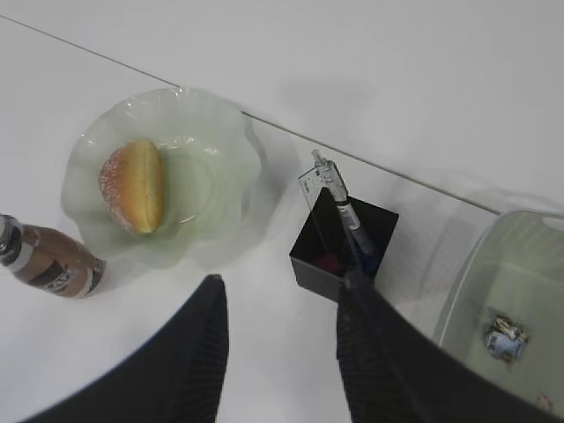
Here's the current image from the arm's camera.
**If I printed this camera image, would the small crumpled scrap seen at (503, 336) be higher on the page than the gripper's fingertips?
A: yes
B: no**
B

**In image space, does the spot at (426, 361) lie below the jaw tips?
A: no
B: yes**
B

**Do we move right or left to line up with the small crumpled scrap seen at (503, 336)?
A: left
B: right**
B

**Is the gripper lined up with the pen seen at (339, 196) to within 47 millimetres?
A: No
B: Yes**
A

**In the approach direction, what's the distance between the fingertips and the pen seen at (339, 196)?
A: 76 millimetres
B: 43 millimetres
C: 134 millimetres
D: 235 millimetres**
D

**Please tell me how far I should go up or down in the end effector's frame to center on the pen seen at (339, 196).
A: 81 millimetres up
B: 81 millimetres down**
B

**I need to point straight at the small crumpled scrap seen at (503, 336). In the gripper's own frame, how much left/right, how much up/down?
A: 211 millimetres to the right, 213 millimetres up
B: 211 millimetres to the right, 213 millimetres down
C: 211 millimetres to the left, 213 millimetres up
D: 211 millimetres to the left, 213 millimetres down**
B

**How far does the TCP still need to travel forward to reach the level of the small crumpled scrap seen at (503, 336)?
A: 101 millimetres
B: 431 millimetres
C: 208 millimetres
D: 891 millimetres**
C

